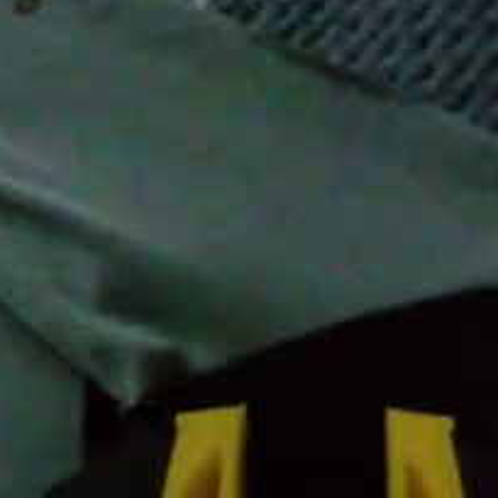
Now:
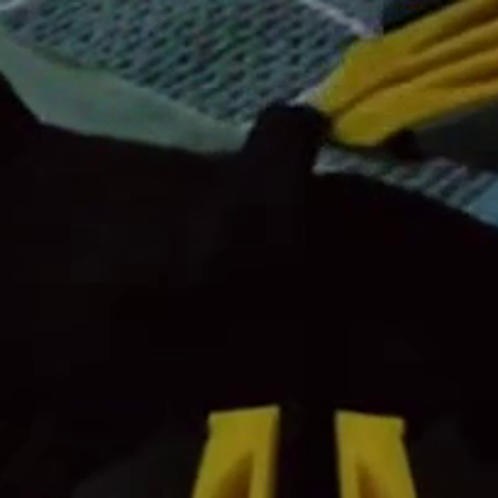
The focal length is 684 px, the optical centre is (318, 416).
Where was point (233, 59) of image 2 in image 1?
out of view
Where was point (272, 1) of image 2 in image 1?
out of view
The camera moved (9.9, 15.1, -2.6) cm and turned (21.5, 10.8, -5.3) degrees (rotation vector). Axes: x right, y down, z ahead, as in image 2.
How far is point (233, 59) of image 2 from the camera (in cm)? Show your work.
In image 1: out of view, so can't triangulate
Depth by eye ≈ 32.9 cm
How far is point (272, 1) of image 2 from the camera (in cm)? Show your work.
In image 1: out of view, so can't triangulate
Depth by eye ≈ 35.7 cm
